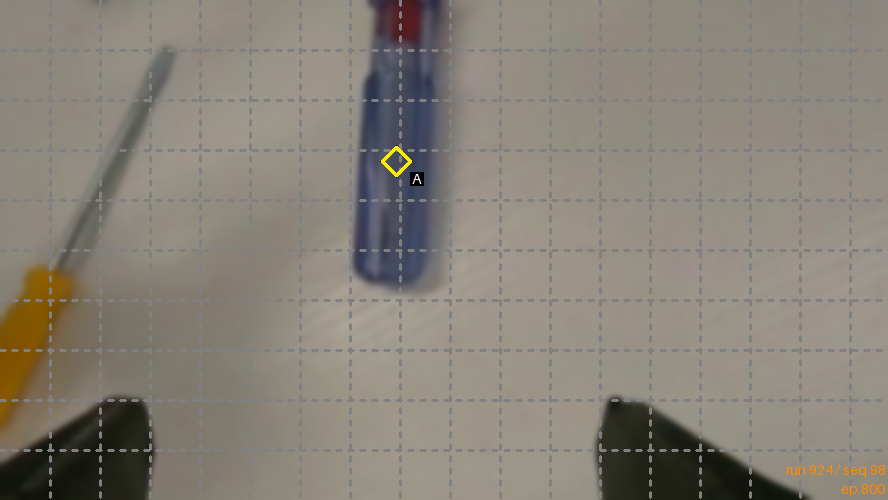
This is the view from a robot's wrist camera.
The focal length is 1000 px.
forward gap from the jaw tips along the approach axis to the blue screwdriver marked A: 6 inches
